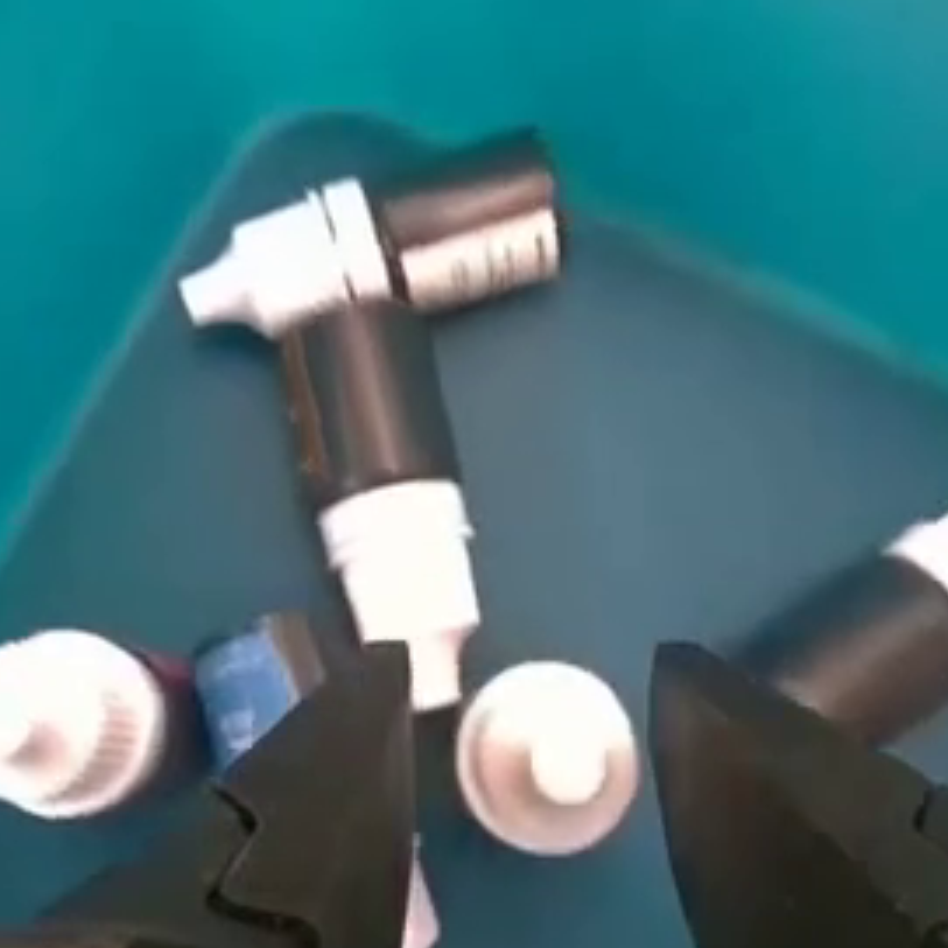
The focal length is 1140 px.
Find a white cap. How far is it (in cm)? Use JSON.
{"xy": [57, 697], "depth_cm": 10.2}
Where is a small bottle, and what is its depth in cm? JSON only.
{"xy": [432, 236], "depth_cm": 13.9}
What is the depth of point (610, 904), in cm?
13.9
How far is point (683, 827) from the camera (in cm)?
9.5
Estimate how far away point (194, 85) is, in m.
0.138
